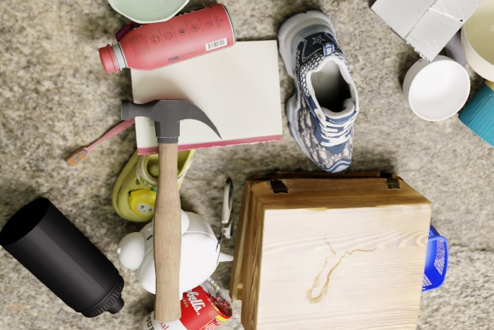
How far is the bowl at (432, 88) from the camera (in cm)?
111.4
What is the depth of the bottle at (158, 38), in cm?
94.1
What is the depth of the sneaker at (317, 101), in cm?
102.5
